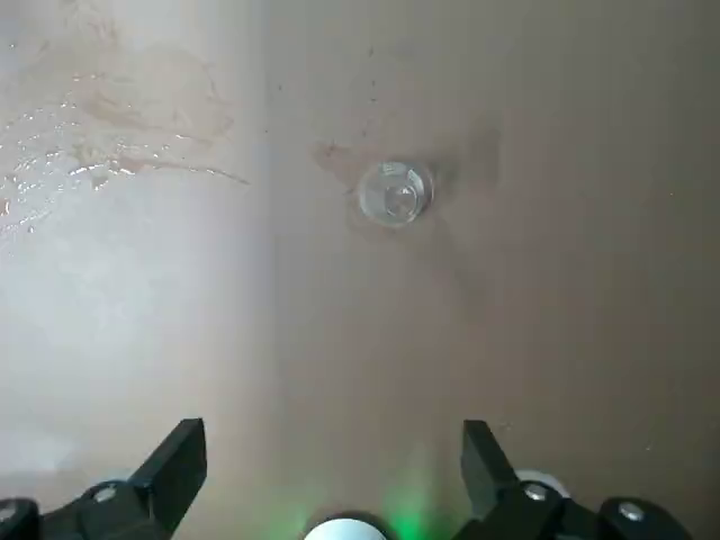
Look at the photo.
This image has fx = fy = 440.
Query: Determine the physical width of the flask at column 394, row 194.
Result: About 0.100 metres.
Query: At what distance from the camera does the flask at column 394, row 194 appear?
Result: About 0.572 metres.
